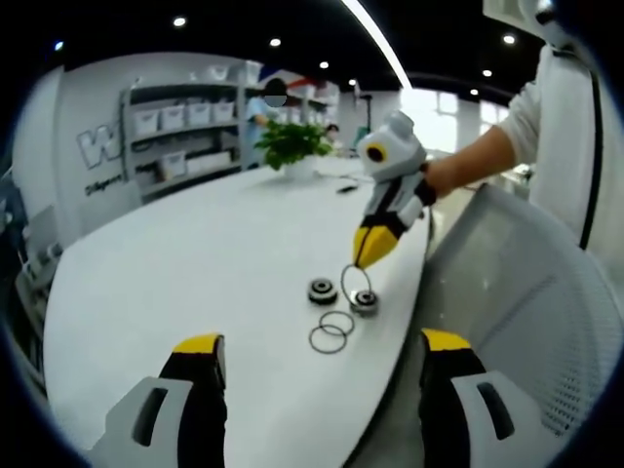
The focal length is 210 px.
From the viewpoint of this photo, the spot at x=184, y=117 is 162.5cm away.
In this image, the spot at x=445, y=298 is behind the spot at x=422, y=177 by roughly 4.5cm.
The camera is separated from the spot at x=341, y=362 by 19.7cm.
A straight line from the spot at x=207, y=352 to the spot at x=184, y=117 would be 249.2cm long.
